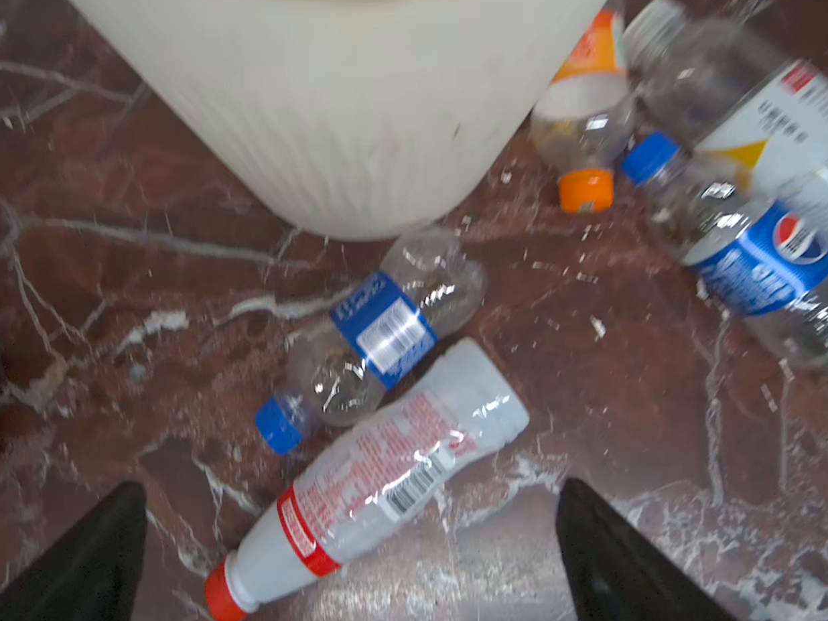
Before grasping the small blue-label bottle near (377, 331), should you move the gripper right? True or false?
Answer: true
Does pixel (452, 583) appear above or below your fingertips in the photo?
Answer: Pixel (452, 583) appears below the fingertips in the photo.
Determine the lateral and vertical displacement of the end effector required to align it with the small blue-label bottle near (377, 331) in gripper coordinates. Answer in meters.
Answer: The sideways and vertical offset from the gripper's axis to the small blue-label bottle near (377, 331) is 0.016 m to the right and 0.064 m down.
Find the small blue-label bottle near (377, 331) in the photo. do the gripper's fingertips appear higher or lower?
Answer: In the photo, the gripper's fingertips appear lower than the small blue-label bottle near (377, 331).
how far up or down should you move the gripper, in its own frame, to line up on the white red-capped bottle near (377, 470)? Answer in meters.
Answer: The up/down offset of the white red-capped bottle near (377, 470) from the tool axis, in the gripper frame, is 0.117 m down.
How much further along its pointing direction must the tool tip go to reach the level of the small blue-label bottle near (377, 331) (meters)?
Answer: The fingertips would draw even with the small blue-label bottle near (377, 331) after a forward move of 0.145 m.
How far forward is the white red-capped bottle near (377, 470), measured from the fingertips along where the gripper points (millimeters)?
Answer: Only counting the approach direction, the white red-capped bottle near (377, 470) is forward of the fingertip plane by 102 mm.
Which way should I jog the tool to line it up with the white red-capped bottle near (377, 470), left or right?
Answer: Relative to the end effector, the white red-capped bottle near (377, 470) falls on the right.
